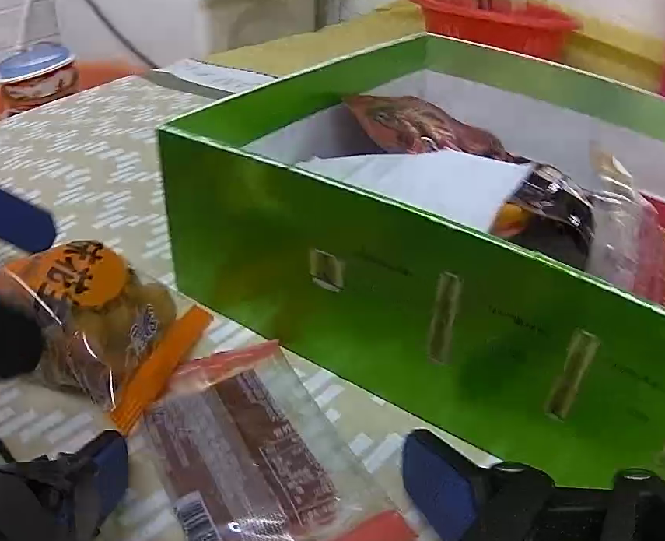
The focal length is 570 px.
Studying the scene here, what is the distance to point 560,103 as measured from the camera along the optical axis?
0.299m

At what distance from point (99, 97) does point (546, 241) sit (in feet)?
1.200

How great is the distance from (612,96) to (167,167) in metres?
0.233

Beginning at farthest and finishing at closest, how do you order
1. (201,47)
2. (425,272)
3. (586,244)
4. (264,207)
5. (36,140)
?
(201,47), (36,140), (586,244), (264,207), (425,272)

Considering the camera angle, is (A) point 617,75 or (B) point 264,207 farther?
(A) point 617,75

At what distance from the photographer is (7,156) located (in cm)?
34.0

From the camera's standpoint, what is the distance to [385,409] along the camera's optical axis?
179mm

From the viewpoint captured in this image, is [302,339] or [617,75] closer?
[302,339]

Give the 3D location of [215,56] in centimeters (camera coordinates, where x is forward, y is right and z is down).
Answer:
(54.1, -11.2, -21.3)

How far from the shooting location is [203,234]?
7.81 inches

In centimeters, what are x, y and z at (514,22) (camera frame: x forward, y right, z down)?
(48.2, 17.1, -22.6)

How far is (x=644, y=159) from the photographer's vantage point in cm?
28.3

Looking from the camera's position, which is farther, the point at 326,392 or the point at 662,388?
the point at 326,392

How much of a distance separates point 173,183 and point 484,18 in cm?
41.1

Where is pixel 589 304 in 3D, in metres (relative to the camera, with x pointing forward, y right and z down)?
(0.124, 0.059, 0.007)

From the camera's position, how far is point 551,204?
243 millimetres

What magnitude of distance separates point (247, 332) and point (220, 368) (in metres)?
0.023

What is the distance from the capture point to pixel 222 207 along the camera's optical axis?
0.606 ft

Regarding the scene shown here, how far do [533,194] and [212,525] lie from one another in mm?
192

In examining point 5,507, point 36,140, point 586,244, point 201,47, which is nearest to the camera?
point 5,507

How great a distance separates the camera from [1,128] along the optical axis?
0.387 meters

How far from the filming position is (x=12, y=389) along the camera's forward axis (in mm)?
175
